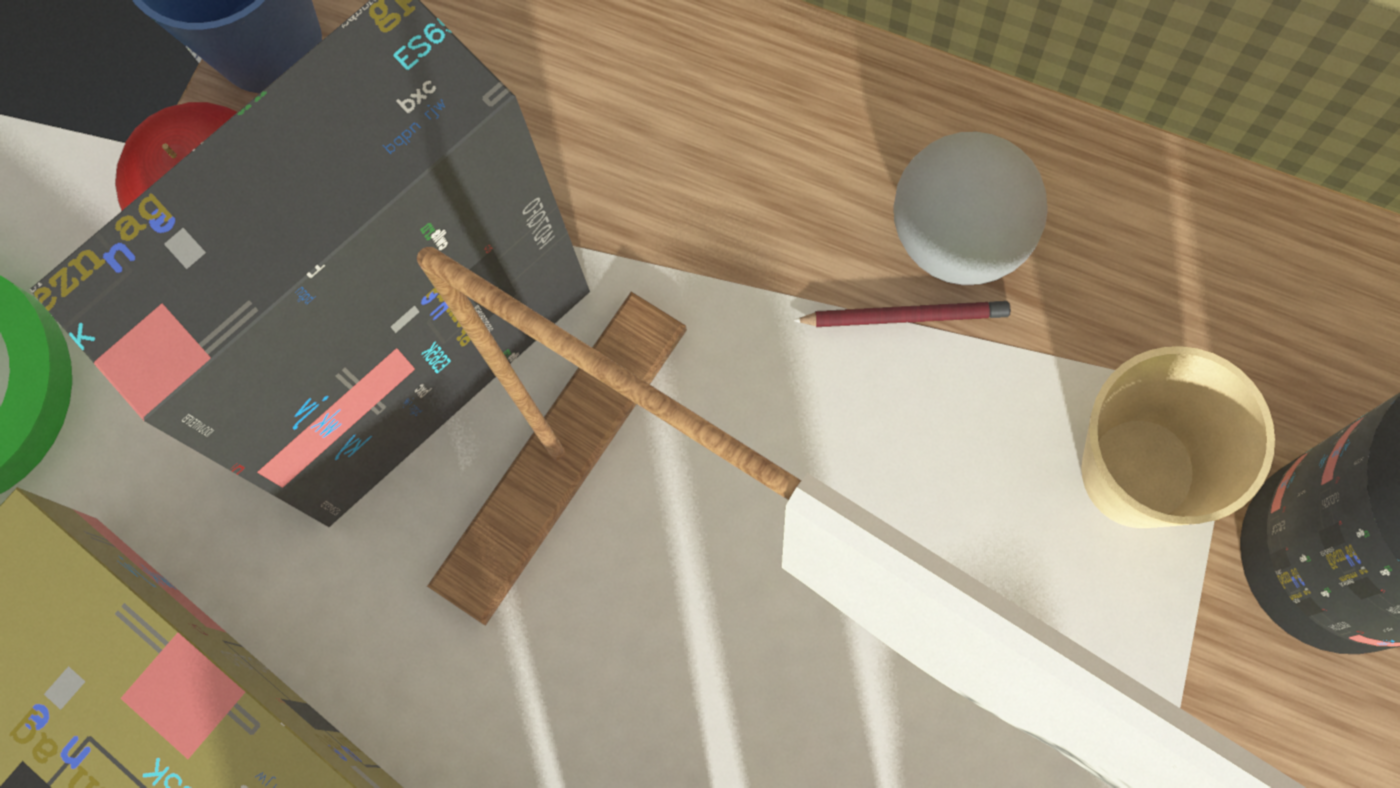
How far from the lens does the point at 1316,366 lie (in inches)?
28.02

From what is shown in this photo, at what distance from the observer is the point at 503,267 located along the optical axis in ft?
2.077

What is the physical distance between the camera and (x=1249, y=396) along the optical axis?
0.634m

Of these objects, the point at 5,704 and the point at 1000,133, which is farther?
the point at 1000,133

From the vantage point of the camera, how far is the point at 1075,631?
27.11 inches

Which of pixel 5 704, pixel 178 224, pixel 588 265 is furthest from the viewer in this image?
pixel 588 265

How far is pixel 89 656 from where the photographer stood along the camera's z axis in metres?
0.626

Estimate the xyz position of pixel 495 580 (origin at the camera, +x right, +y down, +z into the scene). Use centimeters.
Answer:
(-8.9, 8.1, 69.4)

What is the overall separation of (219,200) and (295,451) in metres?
0.128

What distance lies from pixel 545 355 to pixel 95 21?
0.626 meters

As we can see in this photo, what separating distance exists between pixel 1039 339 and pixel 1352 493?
0.189 metres

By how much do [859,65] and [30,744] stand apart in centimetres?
46.5

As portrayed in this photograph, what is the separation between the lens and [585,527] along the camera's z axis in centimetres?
71.0

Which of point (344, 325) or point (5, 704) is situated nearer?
point (344, 325)

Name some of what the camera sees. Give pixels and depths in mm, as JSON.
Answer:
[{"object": "ball", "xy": [970, 208], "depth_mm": 669}, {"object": "box", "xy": [317, 266], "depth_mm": 515}]

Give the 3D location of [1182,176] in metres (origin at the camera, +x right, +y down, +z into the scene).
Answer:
(0.222, -0.100, 0.736)

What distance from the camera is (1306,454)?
647mm

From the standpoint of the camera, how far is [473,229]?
1.914 ft
